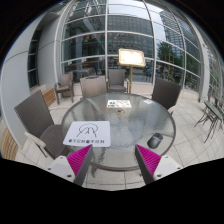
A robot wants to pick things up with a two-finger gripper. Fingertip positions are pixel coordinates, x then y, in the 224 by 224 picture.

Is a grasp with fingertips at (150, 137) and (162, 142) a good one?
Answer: Yes

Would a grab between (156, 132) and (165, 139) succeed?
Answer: No

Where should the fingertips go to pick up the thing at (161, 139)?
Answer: [[150, 137], [161, 145]]

